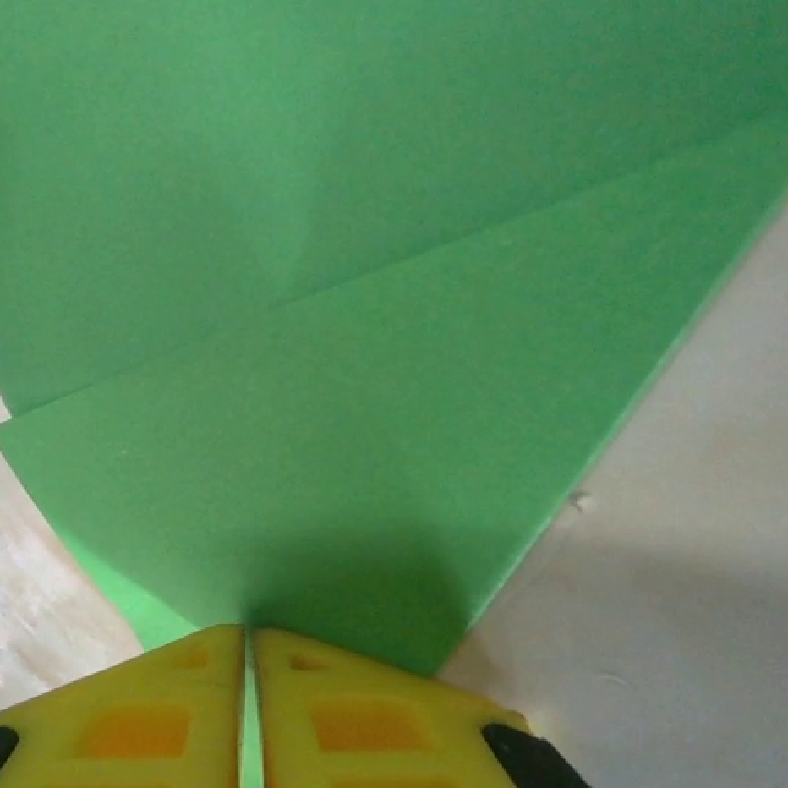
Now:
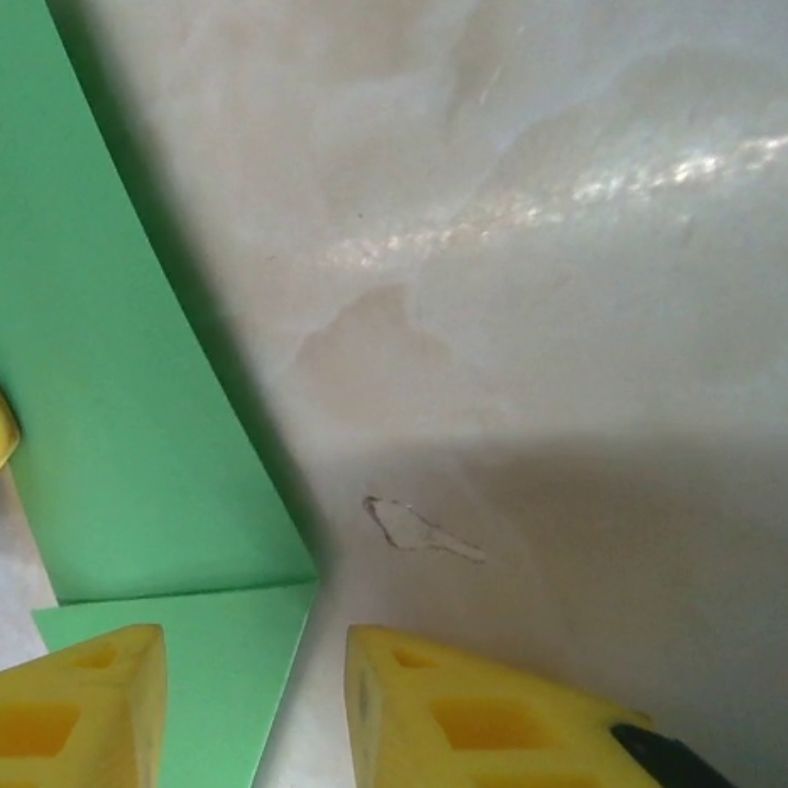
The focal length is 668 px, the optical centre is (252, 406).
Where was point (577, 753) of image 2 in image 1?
on the gripper
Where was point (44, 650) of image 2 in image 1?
[39, 556]
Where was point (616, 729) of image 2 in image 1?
on the gripper
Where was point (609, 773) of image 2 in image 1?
on the gripper
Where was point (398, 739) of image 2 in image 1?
on the gripper
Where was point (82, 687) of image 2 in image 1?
on the gripper
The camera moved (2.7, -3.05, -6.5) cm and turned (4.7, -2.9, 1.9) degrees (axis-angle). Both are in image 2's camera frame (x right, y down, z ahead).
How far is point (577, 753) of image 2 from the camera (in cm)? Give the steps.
In image 1: it moves with the camera, so can't triangulate
Depth by eye ≈ 6.0 cm
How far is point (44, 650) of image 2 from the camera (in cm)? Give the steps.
In image 1: (39, 556)
Lens distortion: small
Without the rotation = (39, 556) rotated by (-4.7, 2.9, -1.9) degrees = (77, 619)
Parallax in x = 77 − 44 = 33 px
Pixels from centre = 77 − 252 = -175 px
Depth = (focal length × move right − pixels from centre × move ahead) ÷ parallax = (668 × 2.7 − (-175) × (-6.5)) ÷ 33 = (1803.6 − 1137.5) ÷ 33 = 666.1 ÷ 33 = 20.2 cm
